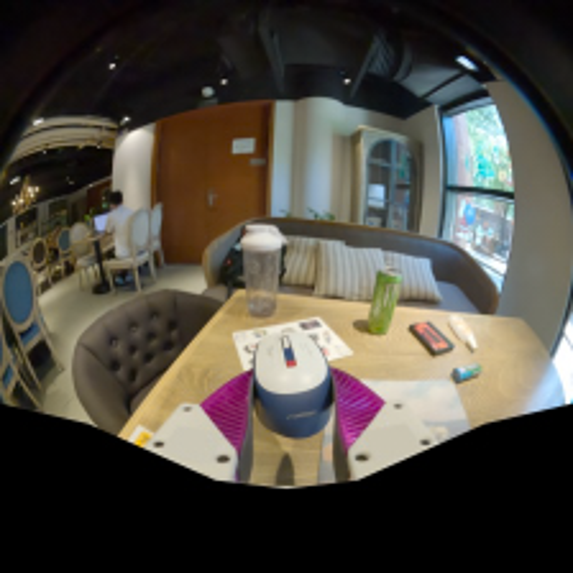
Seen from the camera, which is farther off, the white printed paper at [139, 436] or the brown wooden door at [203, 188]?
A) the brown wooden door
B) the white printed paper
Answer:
A
